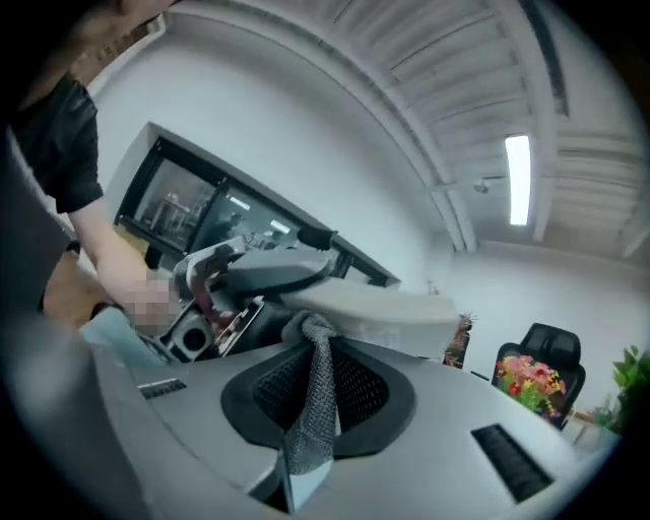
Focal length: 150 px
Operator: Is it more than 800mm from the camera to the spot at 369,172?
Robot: yes
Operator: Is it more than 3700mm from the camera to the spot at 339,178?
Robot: no
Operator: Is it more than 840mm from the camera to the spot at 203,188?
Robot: yes
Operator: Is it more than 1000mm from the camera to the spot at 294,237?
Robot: yes
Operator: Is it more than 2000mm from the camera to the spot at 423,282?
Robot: yes
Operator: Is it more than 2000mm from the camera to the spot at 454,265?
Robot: yes
